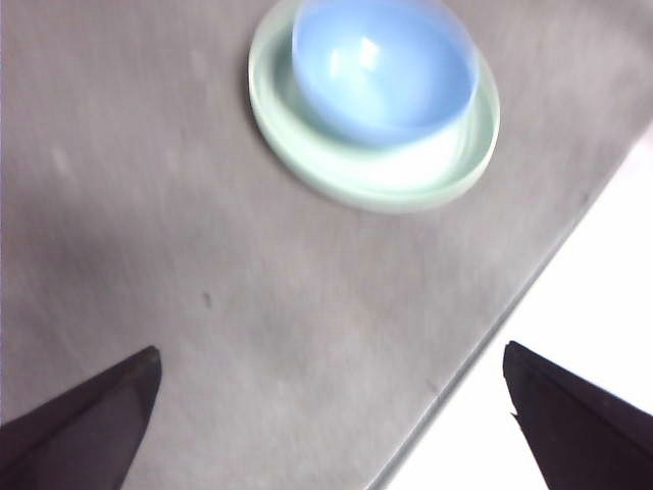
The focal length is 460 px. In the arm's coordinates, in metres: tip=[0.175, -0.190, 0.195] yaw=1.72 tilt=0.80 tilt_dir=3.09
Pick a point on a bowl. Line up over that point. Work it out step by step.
Bowl: pixel (387, 63)
Where the gripper would land: (279, 412)
Offset right in the image ≈ 0.075 m
Offset up in the image ≈ 0.268 m
Image right, in the arm's axes = (cos(yaw), sin(yaw)) = (cos(1.72), sin(1.72)) = (-0.149, 0.989)
Image up, in the arm's axes = (-sin(yaw), cos(yaw)) = (-0.989, -0.149)
Move = offset right · image right + offset up · image up = 0.075 · (-0.149, 0.989) + 0.268 · (-0.989, -0.149) = (-0.276, 0.034) m
Goal = tip + move = (0.175, -0.190) + (-0.276, 0.034) = (-0.101, -0.156) m
Length of the move = √((-0.276)² + 0.034²) = 0.278 m
Lined up before the move (within 0.02 m)? 0.278 ≥ 0.02, so no
